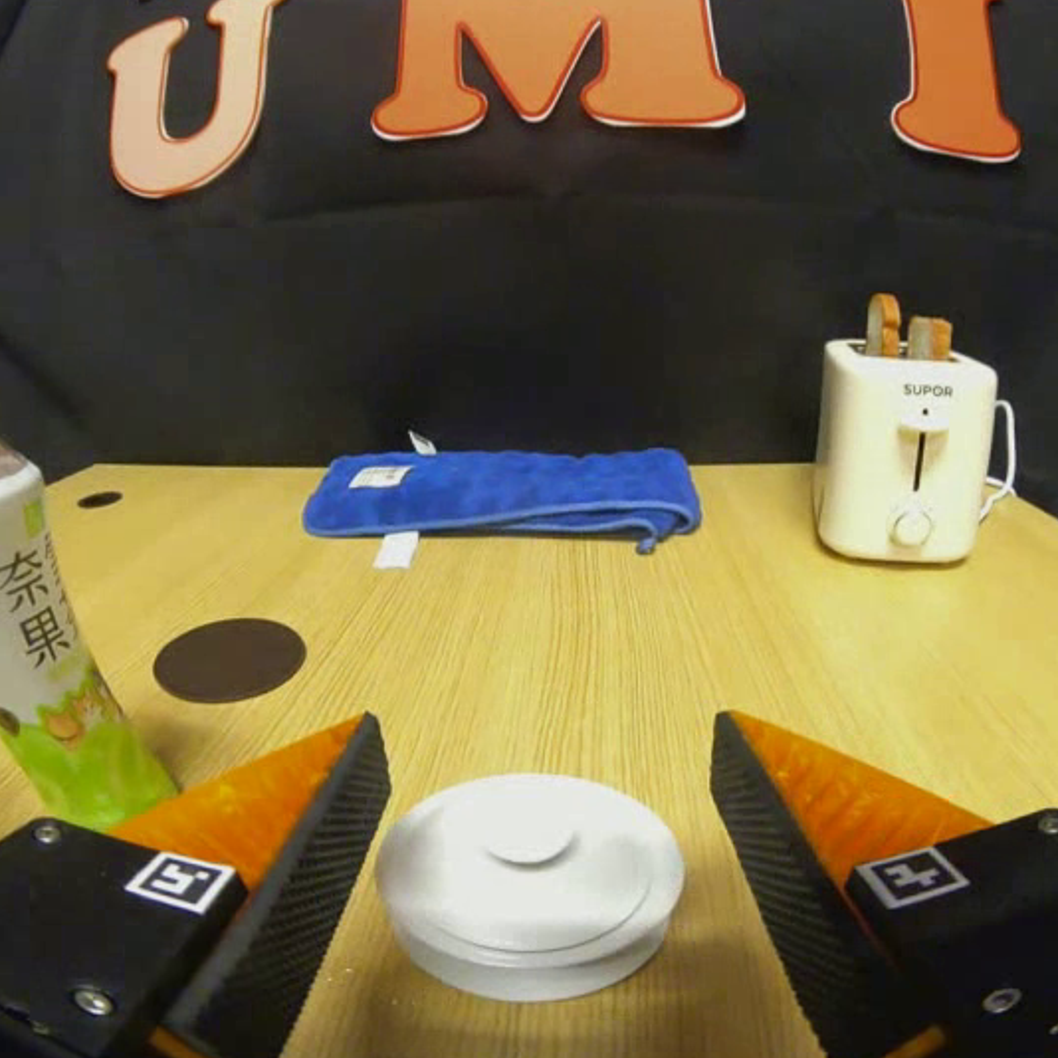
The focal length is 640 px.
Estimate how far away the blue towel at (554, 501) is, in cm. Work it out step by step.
Physical span ≈ 35.5 cm
Edges: (305, 505), (698, 499)
Span in pixels = √((698 − 305)² + (505 − 499)²) = 393 px
Depth = focal length × physical span ÷ span in pixels = 640 × 35.5 ÷ 393 = 57.8 cm
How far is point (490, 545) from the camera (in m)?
0.517
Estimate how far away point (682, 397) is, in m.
0.684
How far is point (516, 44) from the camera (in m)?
0.542
